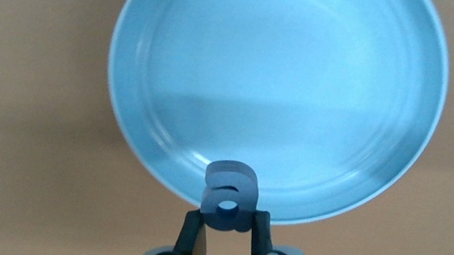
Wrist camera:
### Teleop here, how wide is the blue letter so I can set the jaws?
Close to 23 millimetres.

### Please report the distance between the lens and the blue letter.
Around 148 millimetres.

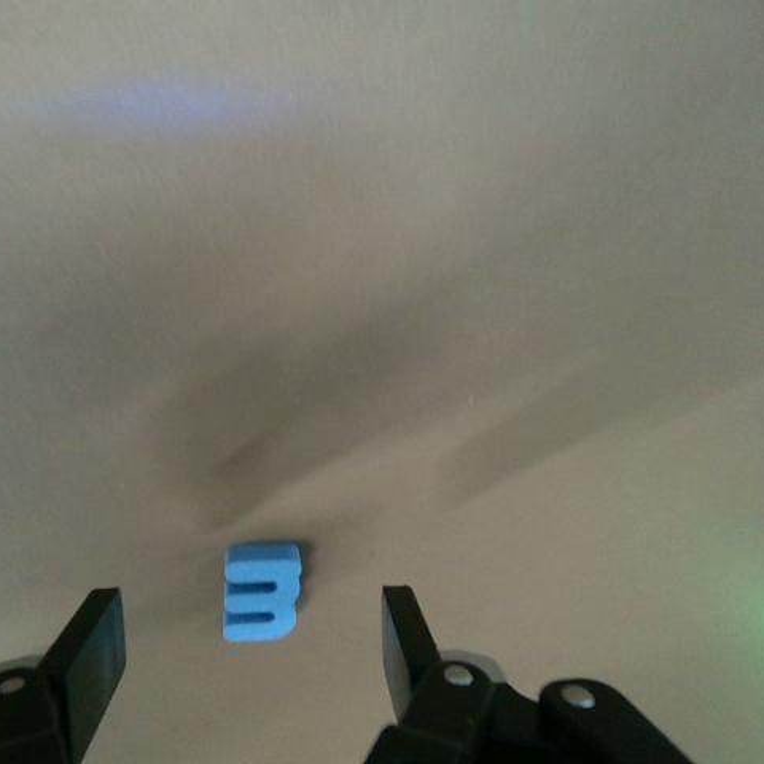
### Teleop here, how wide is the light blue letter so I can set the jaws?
Close to 25 millimetres.

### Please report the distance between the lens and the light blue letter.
Around 197 millimetres.

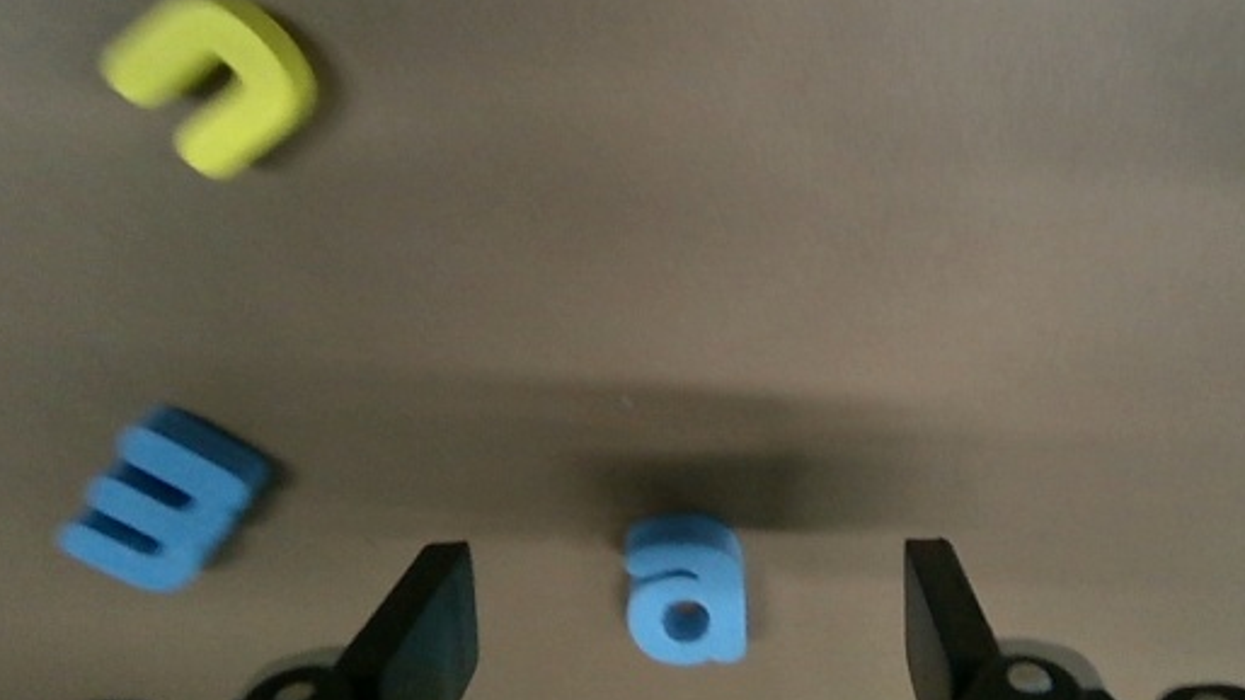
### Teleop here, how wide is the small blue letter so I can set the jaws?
Close to 23 millimetres.

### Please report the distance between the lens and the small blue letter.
Around 185 millimetres.

